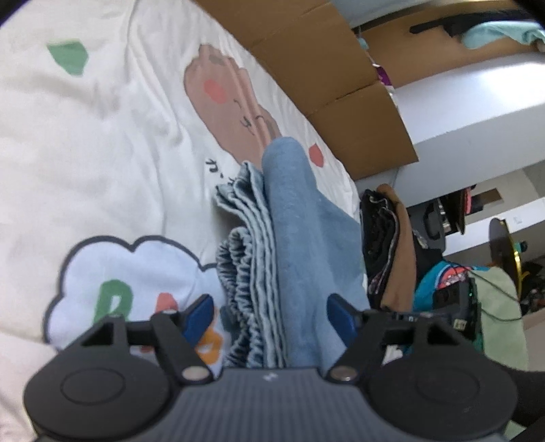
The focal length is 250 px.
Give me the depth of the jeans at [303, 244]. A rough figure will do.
0.16 m
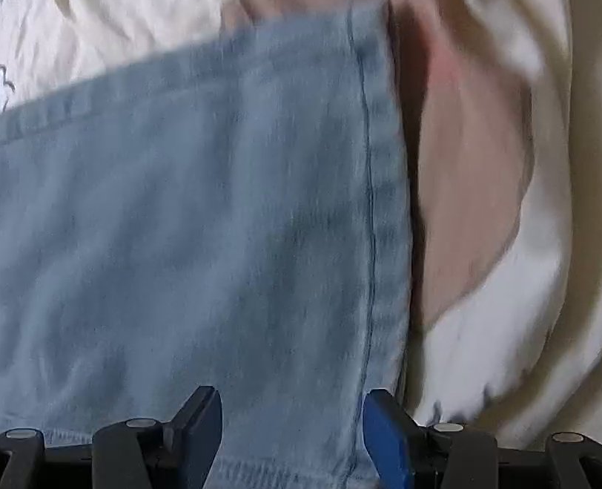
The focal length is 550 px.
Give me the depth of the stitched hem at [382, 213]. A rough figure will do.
0.21 m
